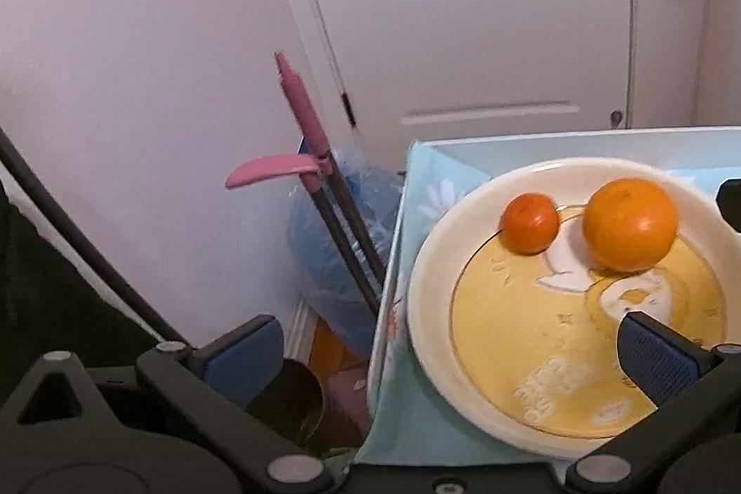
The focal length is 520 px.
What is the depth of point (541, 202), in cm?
32.5
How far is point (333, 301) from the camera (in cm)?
98.8
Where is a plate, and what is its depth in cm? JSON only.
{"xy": [510, 336], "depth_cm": 29.3}
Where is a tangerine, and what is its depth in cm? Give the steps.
Position in the image: (631, 219)
Edges: (630, 178), (630, 272)
Apparent span = 272 - 178 = 94 px
Physical span ≈ 5.6 cm
Depth = focal length × physical span / apparent span = 520 × 5.6 / 94 = 31.0 cm
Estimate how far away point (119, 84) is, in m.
0.639
